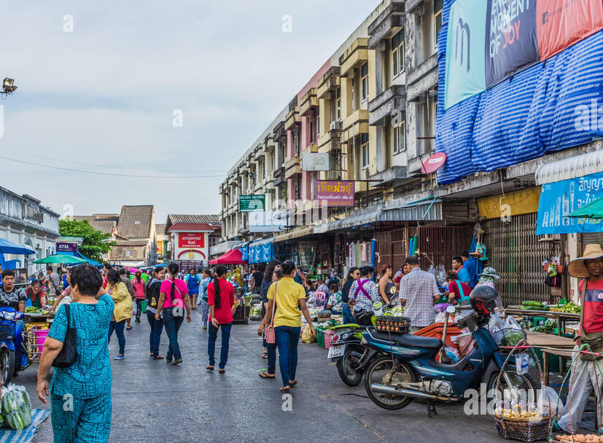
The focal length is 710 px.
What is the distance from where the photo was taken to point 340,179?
29637 millimetres

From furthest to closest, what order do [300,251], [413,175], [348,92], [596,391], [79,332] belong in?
[300,251]
[348,92]
[413,175]
[596,391]
[79,332]

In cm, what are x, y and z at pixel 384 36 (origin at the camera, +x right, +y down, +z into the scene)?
(311, -692, 2695)

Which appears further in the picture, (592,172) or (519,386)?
(592,172)

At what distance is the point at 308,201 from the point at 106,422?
1316 inches

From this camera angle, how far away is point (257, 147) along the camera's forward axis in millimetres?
53752

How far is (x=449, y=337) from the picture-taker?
9754 mm

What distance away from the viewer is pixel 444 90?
20942 millimetres

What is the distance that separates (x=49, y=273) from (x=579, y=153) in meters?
23.1

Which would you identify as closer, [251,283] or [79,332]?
[79,332]

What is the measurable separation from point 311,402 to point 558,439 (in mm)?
3765

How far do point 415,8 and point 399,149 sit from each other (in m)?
5.04

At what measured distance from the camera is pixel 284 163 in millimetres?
44966

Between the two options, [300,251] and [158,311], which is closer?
[158,311]

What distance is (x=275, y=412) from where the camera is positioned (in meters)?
8.80

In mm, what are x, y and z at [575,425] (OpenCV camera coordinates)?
(2791, 2084, 7213)

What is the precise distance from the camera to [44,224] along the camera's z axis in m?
65.7

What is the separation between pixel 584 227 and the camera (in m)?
12.2

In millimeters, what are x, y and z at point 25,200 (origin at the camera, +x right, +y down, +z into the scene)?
(-21794, -1639, 55818)

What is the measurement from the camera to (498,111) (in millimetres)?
17282

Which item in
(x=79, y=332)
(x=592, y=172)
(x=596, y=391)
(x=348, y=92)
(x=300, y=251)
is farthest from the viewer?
(x=300, y=251)

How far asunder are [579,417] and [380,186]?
67.0 feet

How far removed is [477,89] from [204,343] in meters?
9.62
